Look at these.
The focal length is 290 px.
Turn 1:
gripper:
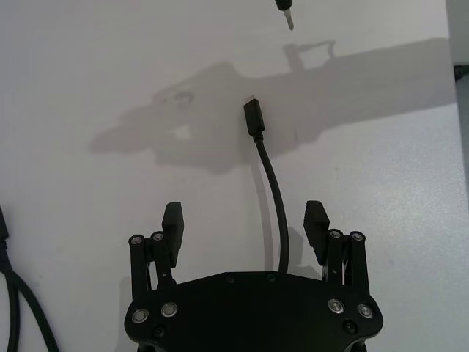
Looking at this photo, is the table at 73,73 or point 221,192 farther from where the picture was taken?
table at 73,73
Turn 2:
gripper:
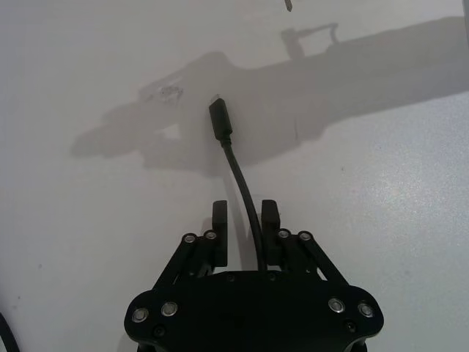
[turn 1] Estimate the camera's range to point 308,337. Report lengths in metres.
0.095
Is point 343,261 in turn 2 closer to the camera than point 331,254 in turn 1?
no
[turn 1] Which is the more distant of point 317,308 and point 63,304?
point 63,304
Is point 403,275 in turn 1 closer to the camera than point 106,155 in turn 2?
yes
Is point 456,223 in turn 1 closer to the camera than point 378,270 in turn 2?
no
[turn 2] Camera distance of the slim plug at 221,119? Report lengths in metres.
0.199
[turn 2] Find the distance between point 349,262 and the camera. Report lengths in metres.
0.170
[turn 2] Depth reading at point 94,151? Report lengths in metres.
0.219
